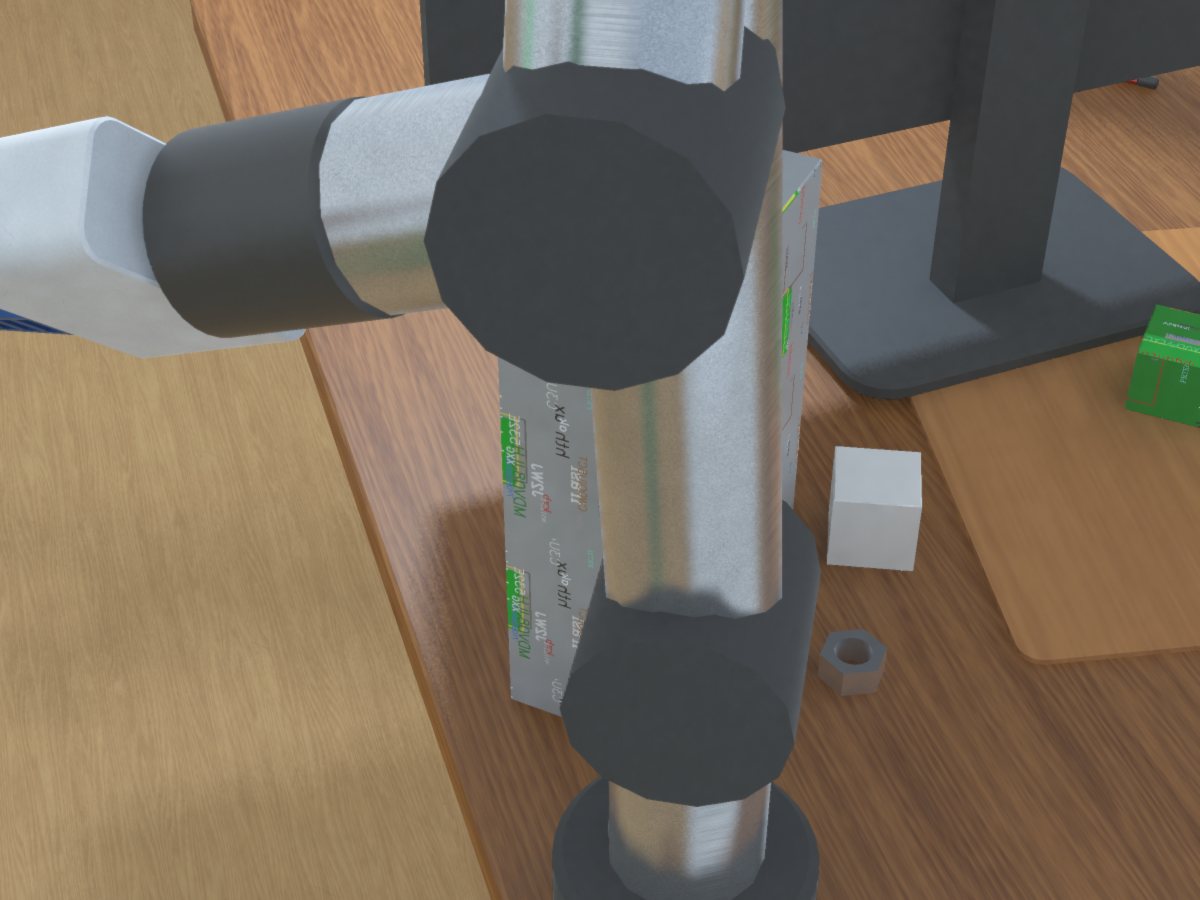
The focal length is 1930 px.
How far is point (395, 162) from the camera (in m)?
0.48
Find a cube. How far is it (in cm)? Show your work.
Pixel: (874, 508)
Endpoints: (870, 567), (879, 449)
Size in the image = √((879 - 870)² + (567 - 449)²) = 118 px
Physical size ≈ 5.5 cm
Depth = focal length · physical size / size in the image = 1930 · 5.5 / 118 = 90.0 cm
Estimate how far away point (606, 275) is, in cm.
45.1
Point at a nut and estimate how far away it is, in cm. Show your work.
Pixel: (853, 651)
Endpoints: (819, 662), (884, 662)
Size in the image = 884 - 819 = 65 px
Physical size ≈ 2.8 cm
Depth = focal length · physical size / size in the image = 1930 · 2.8 / 65 = 83.1 cm
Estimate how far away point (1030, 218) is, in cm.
101.8
